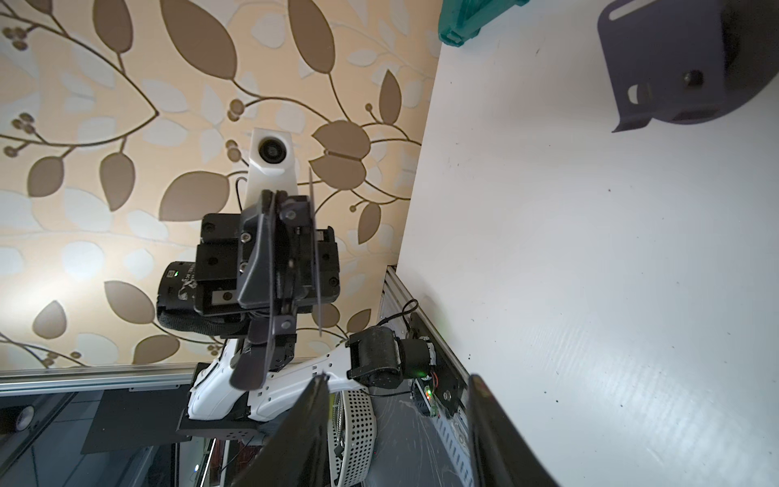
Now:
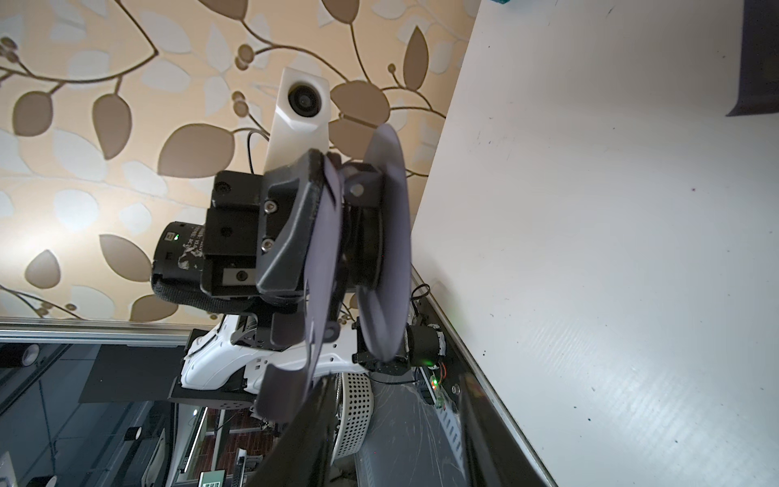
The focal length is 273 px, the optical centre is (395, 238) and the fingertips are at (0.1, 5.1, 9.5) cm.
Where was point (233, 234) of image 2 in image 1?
[218, 262]
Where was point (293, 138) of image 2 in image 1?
[265, 182]
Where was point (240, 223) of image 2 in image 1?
[224, 254]
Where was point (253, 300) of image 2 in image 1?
[245, 322]
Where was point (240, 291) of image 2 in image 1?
[227, 308]
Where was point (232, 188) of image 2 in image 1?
[216, 226]
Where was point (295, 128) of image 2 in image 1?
[267, 173]
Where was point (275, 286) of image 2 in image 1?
[251, 299]
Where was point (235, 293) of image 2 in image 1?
[223, 311]
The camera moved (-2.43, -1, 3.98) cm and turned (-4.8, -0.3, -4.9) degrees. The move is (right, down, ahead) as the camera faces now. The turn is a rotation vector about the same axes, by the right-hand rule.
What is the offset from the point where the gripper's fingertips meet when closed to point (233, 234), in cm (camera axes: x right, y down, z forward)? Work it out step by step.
Match in image 1: (218, 262)
Lens distortion: small, but non-square pixels can throw off triangulation
Depth by eye ~ 18.1 cm
Right of the camera = (x - centre x) * depth / focal length = (233 - 395) * 18.1 / 273 = -10.7 cm
Down from the camera = (y - centre y) * depth / focal length = (234 - 238) * 18.1 / 273 = -0.3 cm
Offset = (right, down, depth) - fingertips = (-10.7, -0.3, 18.1) - (0.1, 5.1, 9.5) = (-10.8, -5.4, 8.6) cm
If I closed now, would that point be between the fingertips? no
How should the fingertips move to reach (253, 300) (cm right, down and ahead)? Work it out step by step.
Match in image 1: (245, 322)
Lens distortion: small, but non-square pixels can throw off triangulation
Depth by eye ~ 19.5 cm
Right of the camera ~ -10.1 cm
Down from the camera ~ 4.2 cm
Offset = (right, down, depth) - fingertips = (-10.1, 4.2, 19.5) - (0.1, 5.1, 9.5) = (-10.2, -0.9, 10.0) cm
If I closed now, would that point be between the fingertips? no
